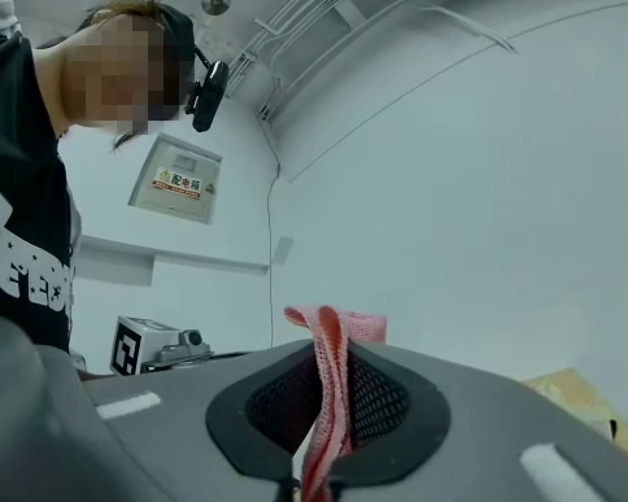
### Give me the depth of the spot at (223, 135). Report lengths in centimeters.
about 130.5 centimeters

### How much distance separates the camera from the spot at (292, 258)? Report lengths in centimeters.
about 124.7 centimeters

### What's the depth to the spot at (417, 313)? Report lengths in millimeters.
about 680 millimeters

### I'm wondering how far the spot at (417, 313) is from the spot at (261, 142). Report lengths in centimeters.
about 172.9 centimeters

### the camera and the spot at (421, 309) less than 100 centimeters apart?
yes

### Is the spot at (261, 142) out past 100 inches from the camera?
no

